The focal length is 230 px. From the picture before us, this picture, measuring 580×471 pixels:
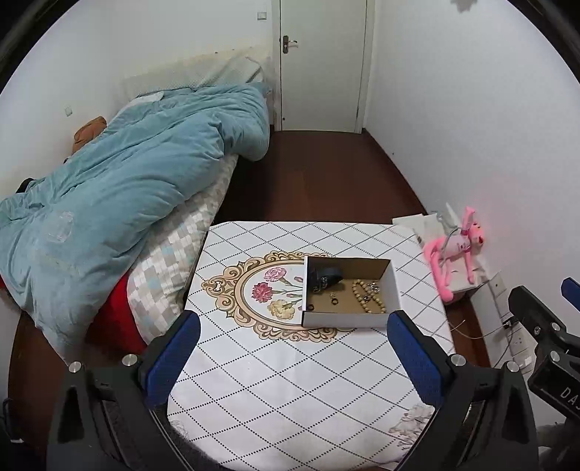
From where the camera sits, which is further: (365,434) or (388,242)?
(388,242)

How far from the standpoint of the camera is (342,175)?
5.249 feet

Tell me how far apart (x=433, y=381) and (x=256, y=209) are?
1.318m

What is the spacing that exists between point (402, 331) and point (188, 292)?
20.17 inches

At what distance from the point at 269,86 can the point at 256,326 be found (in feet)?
6.849

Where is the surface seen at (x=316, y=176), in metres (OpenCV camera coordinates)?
(0.190, -0.425, 1.583)

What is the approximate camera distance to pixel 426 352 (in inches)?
2.67

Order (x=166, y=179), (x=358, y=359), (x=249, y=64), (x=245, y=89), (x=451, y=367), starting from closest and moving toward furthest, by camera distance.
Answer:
(x=451, y=367), (x=358, y=359), (x=166, y=179), (x=245, y=89), (x=249, y=64)

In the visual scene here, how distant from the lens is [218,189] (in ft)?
2.422

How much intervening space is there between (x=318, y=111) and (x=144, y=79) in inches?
73.46

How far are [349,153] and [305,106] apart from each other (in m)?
0.700

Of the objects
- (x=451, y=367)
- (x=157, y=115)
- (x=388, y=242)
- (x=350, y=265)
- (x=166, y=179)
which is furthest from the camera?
(x=157, y=115)

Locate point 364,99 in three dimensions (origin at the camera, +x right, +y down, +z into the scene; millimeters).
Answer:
(752, -1398, 1938)

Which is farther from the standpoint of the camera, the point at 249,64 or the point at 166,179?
the point at 249,64

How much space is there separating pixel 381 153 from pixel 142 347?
2.081 m

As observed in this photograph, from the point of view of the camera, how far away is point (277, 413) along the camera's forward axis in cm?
29.2

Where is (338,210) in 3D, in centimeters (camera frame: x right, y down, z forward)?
(28.6, -15.1, 133.1)

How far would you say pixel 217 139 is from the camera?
68.4cm

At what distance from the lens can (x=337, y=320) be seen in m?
0.374

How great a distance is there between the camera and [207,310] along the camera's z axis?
427mm

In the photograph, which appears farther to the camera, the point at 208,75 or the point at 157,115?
the point at 208,75

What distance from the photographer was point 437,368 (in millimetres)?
58

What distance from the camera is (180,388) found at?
1.012 feet
